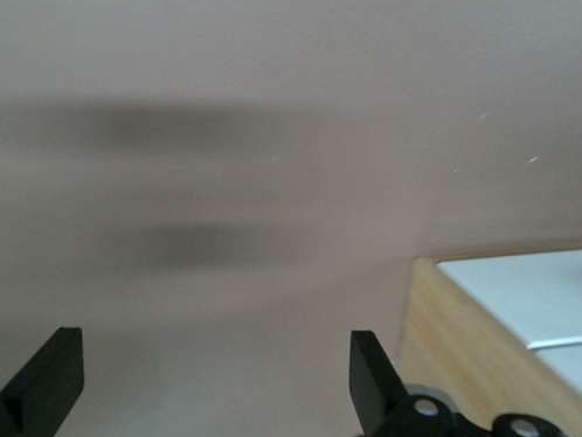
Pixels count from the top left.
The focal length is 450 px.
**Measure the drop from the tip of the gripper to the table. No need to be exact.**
I'd estimate 16cm.

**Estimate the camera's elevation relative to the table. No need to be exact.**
It's 30cm up.

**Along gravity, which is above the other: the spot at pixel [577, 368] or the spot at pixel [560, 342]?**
The spot at pixel [577, 368] is higher.

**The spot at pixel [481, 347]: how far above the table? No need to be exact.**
Its height is 8cm.

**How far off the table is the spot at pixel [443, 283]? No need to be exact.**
It's 3cm up.

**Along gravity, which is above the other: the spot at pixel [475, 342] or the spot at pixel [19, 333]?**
It's the spot at pixel [475, 342].

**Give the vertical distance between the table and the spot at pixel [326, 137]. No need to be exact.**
It's 0cm up.

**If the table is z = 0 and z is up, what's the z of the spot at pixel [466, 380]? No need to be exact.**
Its height is 8cm.

